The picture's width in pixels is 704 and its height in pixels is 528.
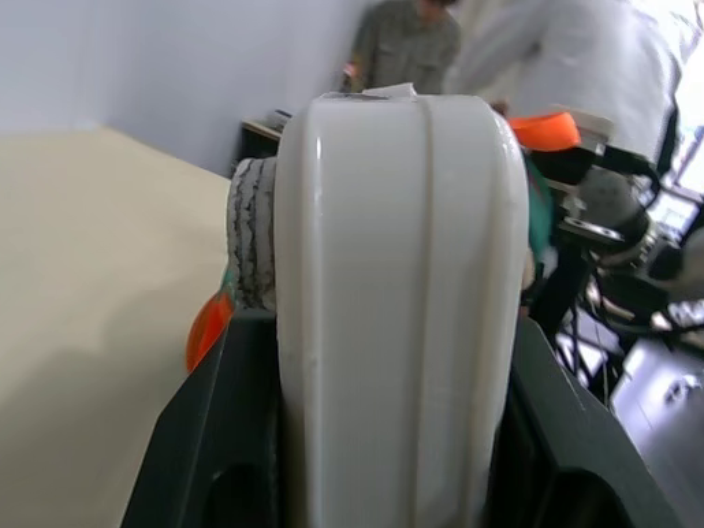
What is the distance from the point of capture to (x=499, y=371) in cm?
6.2

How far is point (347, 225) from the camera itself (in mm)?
61

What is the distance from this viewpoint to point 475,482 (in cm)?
6.3

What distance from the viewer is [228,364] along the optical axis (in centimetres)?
6.7

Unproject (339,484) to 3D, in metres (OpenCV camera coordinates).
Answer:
(-0.001, 0.026, 0.062)

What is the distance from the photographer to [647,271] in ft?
1.49

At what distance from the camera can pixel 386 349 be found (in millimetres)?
61

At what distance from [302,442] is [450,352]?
20mm

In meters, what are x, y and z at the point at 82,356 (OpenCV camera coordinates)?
(-0.168, 0.058, 0.328)

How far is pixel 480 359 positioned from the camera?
6.1cm

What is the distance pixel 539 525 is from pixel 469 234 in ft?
0.10

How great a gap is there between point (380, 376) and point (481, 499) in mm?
19

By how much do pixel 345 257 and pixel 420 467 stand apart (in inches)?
1.01

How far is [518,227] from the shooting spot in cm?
6.1

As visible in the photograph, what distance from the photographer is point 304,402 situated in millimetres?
61

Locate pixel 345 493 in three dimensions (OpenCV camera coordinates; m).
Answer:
(-0.001, 0.027, 0.062)
